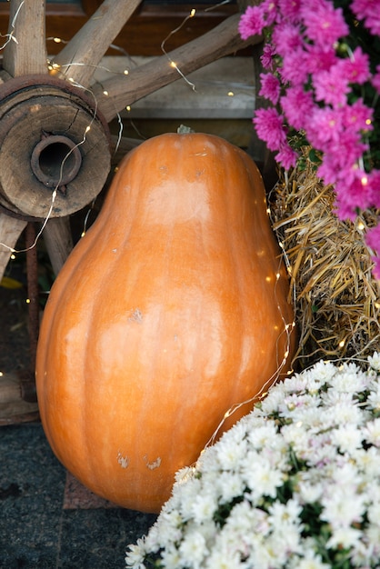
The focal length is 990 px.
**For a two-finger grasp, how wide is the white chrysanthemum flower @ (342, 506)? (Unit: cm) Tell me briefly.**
I'd estimate 4.5 cm.

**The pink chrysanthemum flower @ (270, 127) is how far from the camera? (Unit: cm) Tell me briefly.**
It's roughly 117.4 cm from the lens.

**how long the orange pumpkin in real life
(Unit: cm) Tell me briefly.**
Roughly 49.0 cm.

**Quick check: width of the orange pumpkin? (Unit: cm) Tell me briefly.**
Probably around 31.9 cm.

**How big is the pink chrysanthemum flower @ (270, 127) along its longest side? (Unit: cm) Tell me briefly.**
My estimate is 5.1 cm.

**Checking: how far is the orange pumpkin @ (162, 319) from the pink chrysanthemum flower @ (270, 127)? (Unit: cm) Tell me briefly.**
Roughly 27.7 cm in a straight line.

